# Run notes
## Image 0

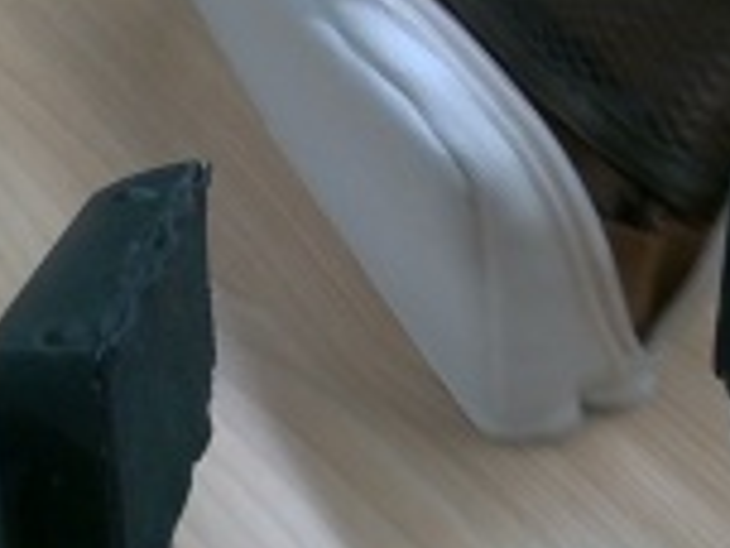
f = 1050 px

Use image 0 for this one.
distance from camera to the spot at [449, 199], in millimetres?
165 mm
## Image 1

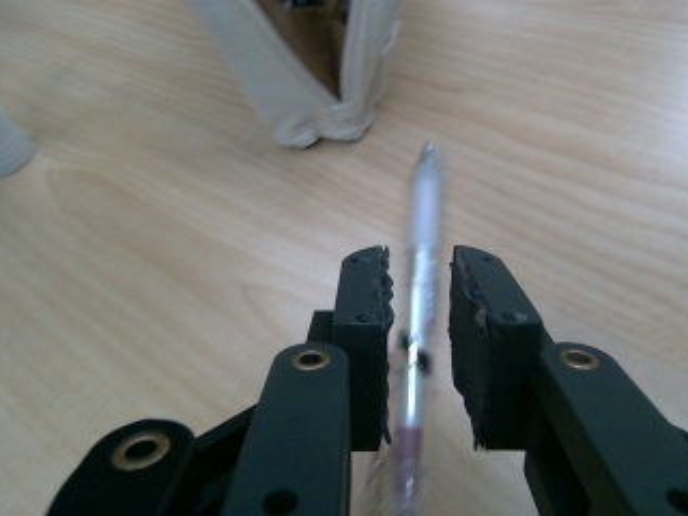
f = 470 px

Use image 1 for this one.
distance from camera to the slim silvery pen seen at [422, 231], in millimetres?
169 mm
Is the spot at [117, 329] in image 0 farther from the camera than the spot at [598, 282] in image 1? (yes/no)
no
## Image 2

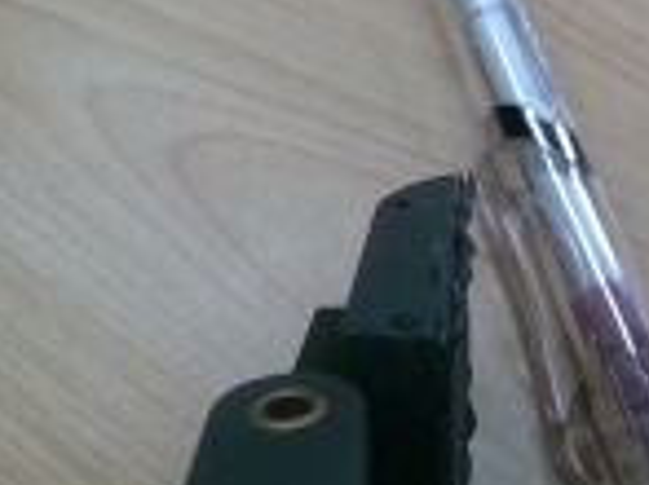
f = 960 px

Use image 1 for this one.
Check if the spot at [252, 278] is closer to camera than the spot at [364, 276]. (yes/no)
no
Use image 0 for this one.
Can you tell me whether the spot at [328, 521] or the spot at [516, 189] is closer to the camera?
the spot at [516, 189]
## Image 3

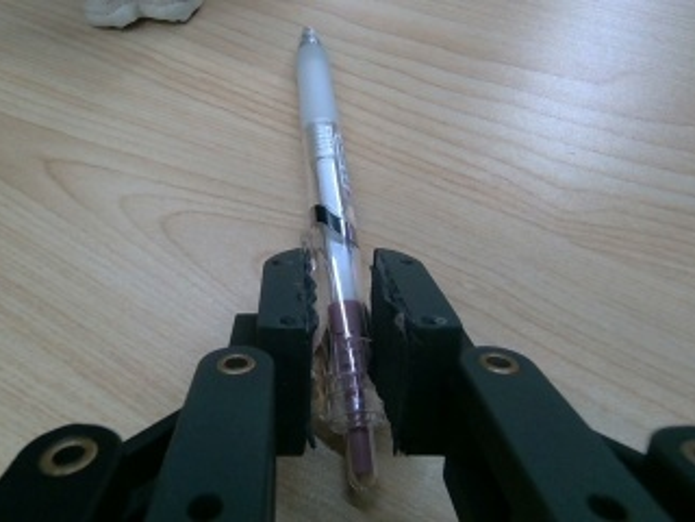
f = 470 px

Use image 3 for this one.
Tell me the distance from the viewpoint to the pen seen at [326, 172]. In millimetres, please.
123 mm
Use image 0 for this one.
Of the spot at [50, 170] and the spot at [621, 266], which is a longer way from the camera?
the spot at [50, 170]
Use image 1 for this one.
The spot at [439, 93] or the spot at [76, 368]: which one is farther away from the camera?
the spot at [439, 93]
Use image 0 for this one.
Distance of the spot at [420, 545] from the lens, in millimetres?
214 mm
